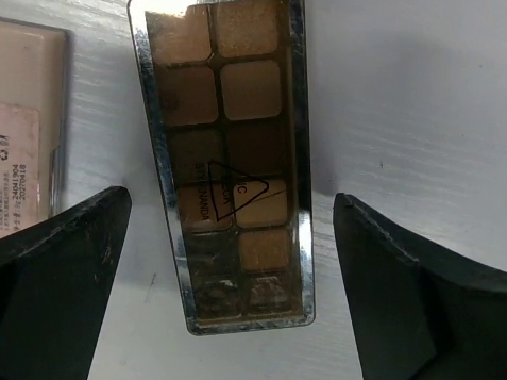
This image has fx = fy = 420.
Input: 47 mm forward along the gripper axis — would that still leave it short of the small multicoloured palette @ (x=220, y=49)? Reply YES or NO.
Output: NO
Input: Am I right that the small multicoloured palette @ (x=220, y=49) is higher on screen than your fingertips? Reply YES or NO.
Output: YES
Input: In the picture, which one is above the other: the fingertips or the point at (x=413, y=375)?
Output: the fingertips
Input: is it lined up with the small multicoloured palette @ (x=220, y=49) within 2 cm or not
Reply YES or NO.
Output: NO
